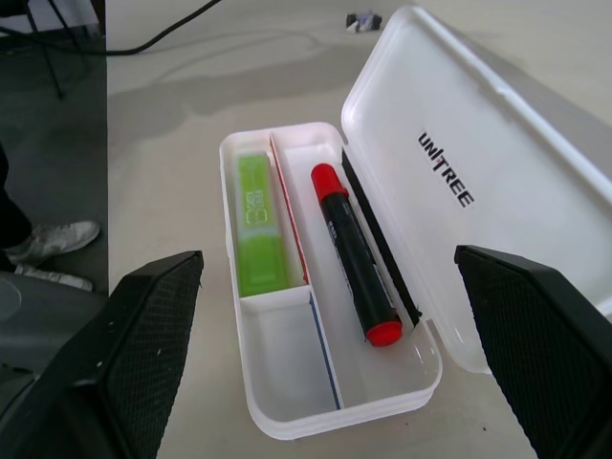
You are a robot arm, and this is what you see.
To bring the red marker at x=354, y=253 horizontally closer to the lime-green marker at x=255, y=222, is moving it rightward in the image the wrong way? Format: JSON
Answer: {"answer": "yes"}
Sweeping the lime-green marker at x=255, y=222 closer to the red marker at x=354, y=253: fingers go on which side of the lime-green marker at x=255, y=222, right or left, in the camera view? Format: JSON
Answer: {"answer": "left"}
